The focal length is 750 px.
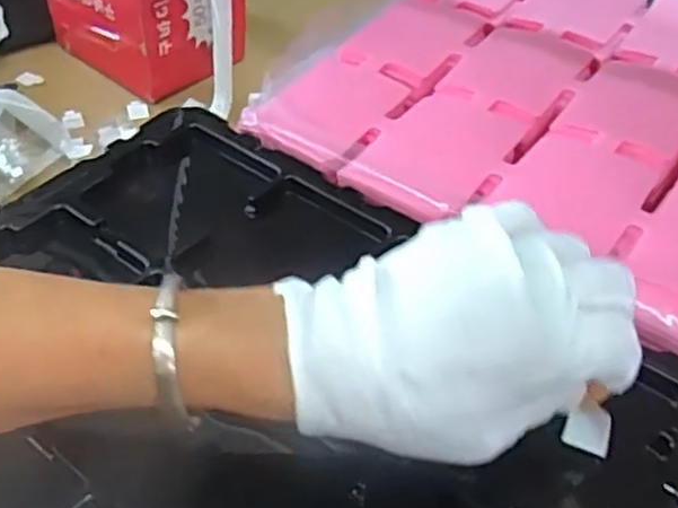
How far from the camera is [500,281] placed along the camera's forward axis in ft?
0.882

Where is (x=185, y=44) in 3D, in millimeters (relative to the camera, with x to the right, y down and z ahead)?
(-140, -186, 699)

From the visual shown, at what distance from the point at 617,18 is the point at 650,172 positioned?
16.4 cm

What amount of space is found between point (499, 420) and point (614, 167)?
0.764 feet

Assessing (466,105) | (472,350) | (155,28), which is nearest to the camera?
(472,350)

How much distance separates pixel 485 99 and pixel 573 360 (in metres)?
0.267

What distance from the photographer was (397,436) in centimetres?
26.5

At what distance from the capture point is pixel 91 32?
0.702m

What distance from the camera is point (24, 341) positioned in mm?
252

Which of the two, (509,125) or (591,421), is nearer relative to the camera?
(591,421)

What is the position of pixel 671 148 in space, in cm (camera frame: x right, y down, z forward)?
(18.7, -5.7, 45.4)

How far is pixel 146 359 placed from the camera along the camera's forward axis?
25.9cm

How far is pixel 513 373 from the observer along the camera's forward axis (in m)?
0.250

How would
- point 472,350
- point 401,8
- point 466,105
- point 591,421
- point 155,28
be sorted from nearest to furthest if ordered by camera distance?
point 472,350 < point 591,421 < point 466,105 < point 401,8 < point 155,28

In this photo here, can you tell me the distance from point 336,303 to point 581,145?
23.9cm

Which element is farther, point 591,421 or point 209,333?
point 591,421

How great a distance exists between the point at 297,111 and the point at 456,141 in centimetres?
10.1

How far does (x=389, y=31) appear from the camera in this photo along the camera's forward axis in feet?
1.805

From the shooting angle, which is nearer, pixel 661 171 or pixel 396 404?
pixel 396 404

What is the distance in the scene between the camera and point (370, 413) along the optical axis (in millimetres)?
260

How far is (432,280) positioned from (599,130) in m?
0.233

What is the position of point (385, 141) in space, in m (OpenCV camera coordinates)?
(0.027, -0.066, 0.469)

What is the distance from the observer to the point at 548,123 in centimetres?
47.8
